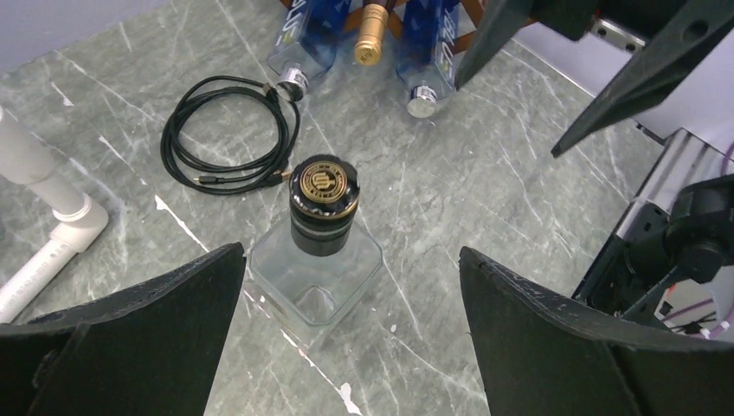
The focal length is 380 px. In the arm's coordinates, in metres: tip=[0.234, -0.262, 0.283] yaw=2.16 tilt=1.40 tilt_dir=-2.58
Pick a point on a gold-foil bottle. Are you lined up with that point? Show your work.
Gold-foil bottle: pixel (368, 42)
Going straight down, the gripper lands at: (320, 355)
Gap right in the image ≈ 0.022 m
Gap up in the image ≈ 0.280 m
Image right, in the arm's axes = (cos(yaw), sin(yaw)) = (cos(2.16), sin(2.16)) = (-0.556, 0.831)
Image up, in the arm's axes = (-sin(yaw), cos(yaw)) = (-0.831, -0.556)
Move = gap right · image right + gap up · image up = 0.022 · (-0.556, 0.831) + 0.280 · (-0.831, -0.556) = (-0.245, -0.137) m
New position = tip + move = (0.234, -0.262) + (-0.245, -0.137) = (-0.011, -0.399) m
Distance to move = √((-0.245)² + (-0.137)²) = 0.281 m
Lined up (within 0.02 m)? 0.281 ≥ 0.02, so no
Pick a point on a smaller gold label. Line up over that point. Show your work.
Smaller gold label: pixel (325, 175)
Going straight down, the gripper lands at: (320, 355)
Gap right in the image ≈ -0.013 m
Gap up in the image ≈ 0.028 m
Image right, in the arm's axes = (cos(yaw), sin(yaw)) = (cos(2.16), sin(2.16)) = (-0.556, 0.831)
Image up, in the arm's axes = (-sin(yaw), cos(yaw)) = (-0.831, -0.556)
Move = gap right · image right + gap up · image up = -0.013 · (-0.556, 0.831) + 0.028 · (-0.831, -0.556) = (-0.016, -0.026) m
New position = tip + move = (0.234, -0.262) + (-0.016, -0.026) = (0.218, -0.288) m
Distance to move = √((-0.016)² + (-0.026)²) = 0.031 m
Lined up before the move (within 0.02 m)? 0.031 ≥ 0.02, so no
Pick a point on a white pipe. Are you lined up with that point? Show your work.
White pipe: pixel (52, 257)
Going straight down, the gripper lands at: (320, 355)
Gap right in the image ≈ -0.266 m
Gap up in the image ≈ 0.075 m
Image right, in the arm's axes = (cos(yaw), sin(yaw)) = (cos(2.16), sin(2.16)) = (-0.556, 0.831)
Image up, in the arm's axes = (-sin(yaw), cos(yaw)) = (-0.831, -0.556)
Move = gap right · image right + gap up · image up = -0.266 · (-0.556, 0.831) + 0.075 · (-0.831, -0.556) = (0.086, -0.263) m
New position = tip + move = (0.234, -0.262) + (0.086, -0.263) = (0.320, -0.525) m
Distance to move = √(0.086² + (-0.263)²) = 0.277 m
Lined up (within 0.02 m)? 0.277 ≥ 0.02, so no
